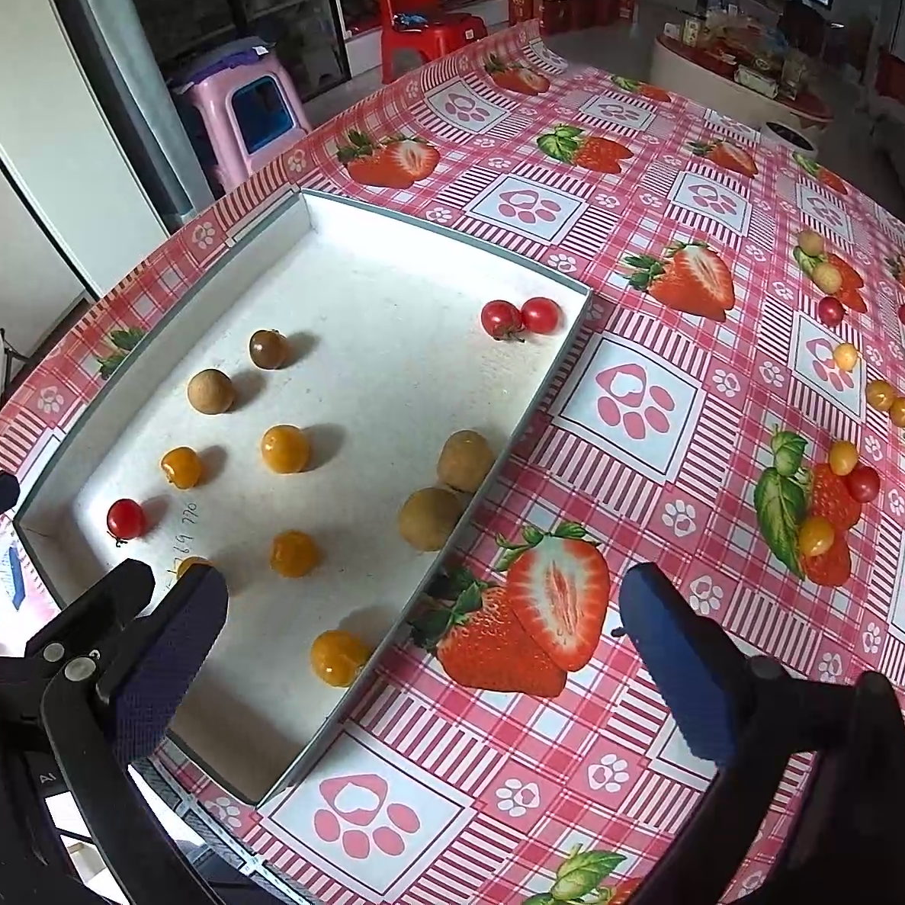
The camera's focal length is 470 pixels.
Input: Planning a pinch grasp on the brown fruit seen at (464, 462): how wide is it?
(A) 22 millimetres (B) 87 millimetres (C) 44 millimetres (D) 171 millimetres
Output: A
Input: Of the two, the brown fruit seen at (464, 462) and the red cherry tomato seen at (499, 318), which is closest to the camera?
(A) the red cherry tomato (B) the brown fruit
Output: B
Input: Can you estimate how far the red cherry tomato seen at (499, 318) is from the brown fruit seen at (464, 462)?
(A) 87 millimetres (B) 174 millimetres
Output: A
